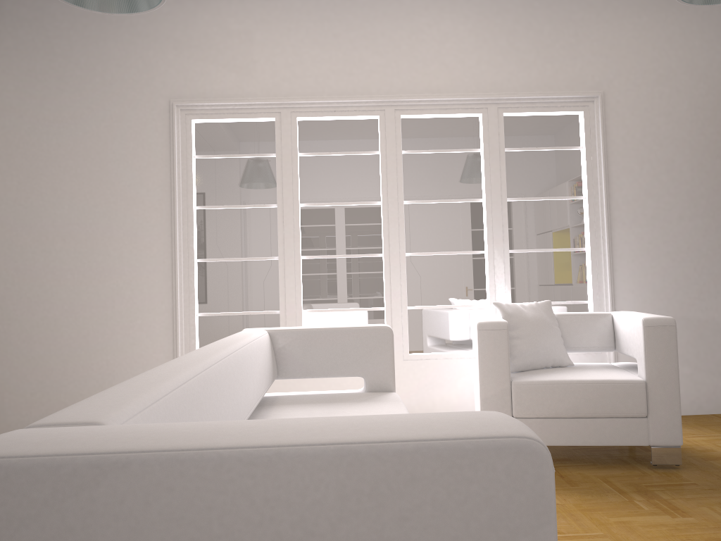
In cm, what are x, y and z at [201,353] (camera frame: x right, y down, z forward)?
(-51, 31, 198)

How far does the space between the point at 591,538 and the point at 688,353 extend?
2.78m

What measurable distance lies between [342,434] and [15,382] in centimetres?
458

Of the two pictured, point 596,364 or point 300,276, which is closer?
point 596,364

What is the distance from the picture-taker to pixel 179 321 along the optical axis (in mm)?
4647

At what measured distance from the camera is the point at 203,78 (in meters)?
4.78

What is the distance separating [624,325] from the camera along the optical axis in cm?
385

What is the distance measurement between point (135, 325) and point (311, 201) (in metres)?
1.61

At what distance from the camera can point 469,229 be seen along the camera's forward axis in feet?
15.9

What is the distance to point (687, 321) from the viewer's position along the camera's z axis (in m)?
4.82

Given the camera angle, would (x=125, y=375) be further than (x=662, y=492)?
Yes

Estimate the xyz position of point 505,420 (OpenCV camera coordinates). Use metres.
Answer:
(0.21, 0.24, 0.90)

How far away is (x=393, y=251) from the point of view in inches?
188

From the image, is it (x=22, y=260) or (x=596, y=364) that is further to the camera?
(x=22, y=260)

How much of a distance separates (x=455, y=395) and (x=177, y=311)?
7.15ft

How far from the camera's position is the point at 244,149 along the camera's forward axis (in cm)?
481

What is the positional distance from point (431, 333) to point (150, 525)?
13.4 ft

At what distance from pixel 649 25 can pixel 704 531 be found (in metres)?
3.87

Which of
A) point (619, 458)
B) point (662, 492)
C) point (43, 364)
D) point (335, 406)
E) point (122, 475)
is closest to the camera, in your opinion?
point (122, 475)

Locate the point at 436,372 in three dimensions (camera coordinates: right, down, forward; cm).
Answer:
(58, 88, 473)

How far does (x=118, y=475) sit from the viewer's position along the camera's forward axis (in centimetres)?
80

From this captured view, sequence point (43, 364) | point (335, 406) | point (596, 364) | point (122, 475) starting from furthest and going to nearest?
1. point (43, 364)
2. point (596, 364)
3. point (335, 406)
4. point (122, 475)

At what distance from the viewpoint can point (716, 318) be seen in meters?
4.82
